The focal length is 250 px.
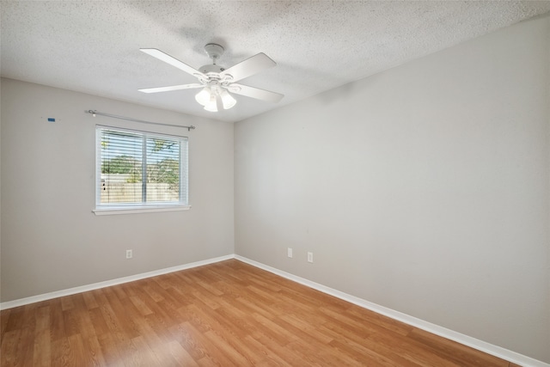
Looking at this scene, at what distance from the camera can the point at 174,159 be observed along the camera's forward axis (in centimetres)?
388

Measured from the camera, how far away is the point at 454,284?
2.07 meters

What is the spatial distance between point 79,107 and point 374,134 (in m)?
3.45

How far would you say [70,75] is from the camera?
101 inches

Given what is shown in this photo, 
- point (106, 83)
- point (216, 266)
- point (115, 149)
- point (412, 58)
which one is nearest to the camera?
point (412, 58)

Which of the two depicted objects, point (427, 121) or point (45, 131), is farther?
point (45, 131)

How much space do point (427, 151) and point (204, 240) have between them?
3396 millimetres

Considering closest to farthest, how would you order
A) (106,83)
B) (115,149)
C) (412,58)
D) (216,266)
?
(412,58) < (106,83) < (115,149) < (216,266)

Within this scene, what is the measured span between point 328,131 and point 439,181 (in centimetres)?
132

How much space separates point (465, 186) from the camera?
2.01 m

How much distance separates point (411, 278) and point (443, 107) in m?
1.55

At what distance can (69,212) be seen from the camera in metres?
2.95

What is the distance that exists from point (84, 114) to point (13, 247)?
163 cm

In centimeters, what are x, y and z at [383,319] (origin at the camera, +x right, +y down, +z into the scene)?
(104, 130, 239)

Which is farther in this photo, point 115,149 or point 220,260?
point 220,260

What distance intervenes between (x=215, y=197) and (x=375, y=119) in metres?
2.82

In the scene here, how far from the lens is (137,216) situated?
3.45 metres

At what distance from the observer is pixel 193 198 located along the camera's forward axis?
4.03 metres

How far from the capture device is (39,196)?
2771 millimetres

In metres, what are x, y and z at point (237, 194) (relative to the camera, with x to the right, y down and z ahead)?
(-0.67, 0.20, 4.46)

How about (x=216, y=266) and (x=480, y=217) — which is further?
(x=216, y=266)

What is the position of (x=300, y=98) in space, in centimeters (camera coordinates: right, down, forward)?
(34, -113, 333)

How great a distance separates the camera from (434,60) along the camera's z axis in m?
2.19
